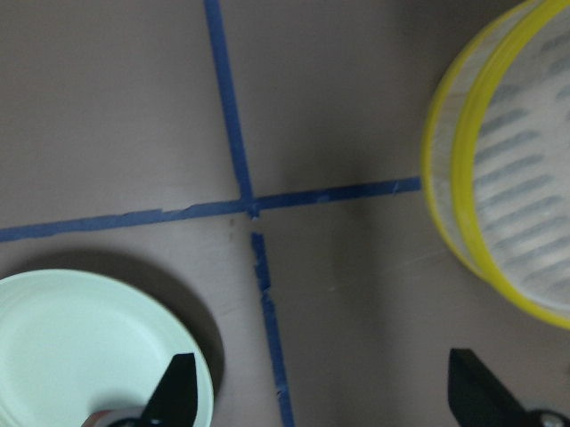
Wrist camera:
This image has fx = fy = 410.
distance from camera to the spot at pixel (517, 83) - 0.233 metres.
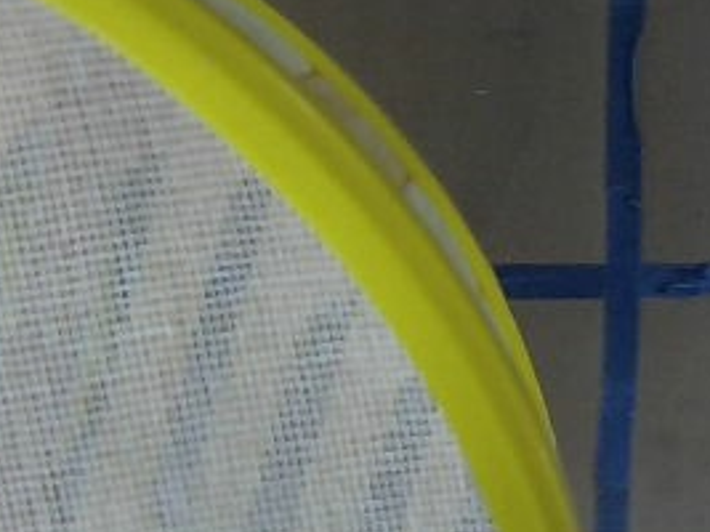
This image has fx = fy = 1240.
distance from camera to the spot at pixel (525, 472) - 0.125 metres.
